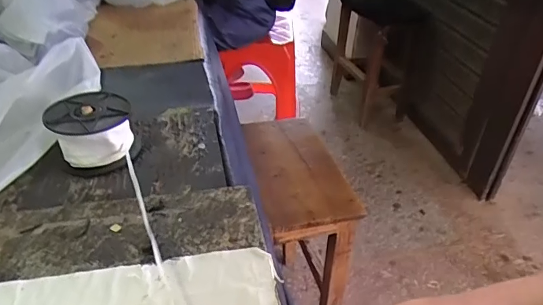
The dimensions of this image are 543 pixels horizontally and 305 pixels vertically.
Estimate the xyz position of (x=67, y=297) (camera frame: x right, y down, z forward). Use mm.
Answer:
(-166, 118, 364)

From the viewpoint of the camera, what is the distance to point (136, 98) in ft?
2.307

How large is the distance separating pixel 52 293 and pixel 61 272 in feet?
0.074

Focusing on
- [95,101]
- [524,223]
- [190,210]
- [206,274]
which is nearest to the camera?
[206,274]

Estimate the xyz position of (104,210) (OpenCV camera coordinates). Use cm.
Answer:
(-16.7, 5.8, 44.7)

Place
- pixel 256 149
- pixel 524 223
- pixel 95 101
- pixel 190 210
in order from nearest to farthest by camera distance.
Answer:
pixel 190 210
pixel 95 101
pixel 256 149
pixel 524 223

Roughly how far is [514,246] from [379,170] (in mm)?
526

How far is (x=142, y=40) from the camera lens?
82.3 cm

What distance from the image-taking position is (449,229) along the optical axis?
1505mm

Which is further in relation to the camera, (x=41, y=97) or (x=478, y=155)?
(x=478, y=155)

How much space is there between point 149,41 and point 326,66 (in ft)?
5.975

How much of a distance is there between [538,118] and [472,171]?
0.882m

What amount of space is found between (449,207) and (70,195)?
4.652ft

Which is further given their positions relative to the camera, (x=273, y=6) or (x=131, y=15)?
(x=273, y=6)

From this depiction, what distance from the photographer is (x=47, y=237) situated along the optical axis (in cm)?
41.7

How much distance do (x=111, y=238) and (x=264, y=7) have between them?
3.729ft

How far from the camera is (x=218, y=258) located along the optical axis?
0.401m

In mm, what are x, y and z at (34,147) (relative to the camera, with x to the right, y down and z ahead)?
(-262, -6, 494)

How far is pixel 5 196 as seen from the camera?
1.540 feet

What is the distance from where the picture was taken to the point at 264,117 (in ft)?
6.937

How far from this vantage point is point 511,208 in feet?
5.431

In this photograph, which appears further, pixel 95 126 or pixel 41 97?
pixel 41 97

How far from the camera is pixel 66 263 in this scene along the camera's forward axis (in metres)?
0.393
